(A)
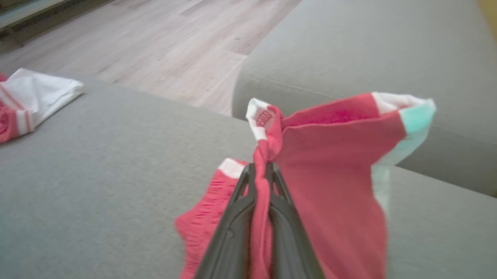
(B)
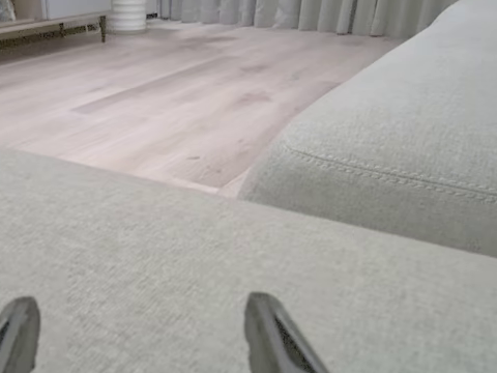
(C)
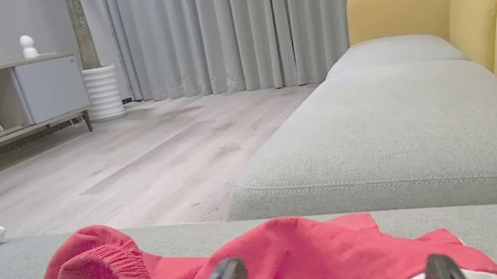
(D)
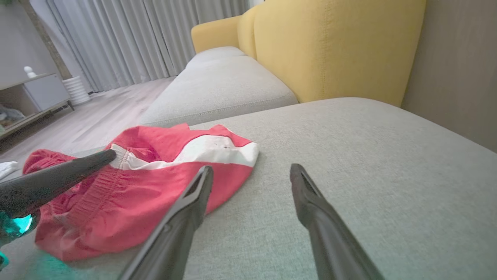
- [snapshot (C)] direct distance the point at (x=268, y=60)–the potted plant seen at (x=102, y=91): 127cm
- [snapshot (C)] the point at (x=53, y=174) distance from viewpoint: 230cm
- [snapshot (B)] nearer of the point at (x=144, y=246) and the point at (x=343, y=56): the point at (x=144, y=246)
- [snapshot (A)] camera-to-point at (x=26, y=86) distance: 36cm
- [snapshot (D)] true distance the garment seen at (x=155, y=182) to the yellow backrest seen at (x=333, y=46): 54cm
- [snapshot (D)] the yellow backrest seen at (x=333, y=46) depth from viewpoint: 50cm
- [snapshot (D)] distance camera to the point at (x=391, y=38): 49cm
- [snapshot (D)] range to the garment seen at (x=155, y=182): 18cm
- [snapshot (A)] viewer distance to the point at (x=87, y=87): 41cm
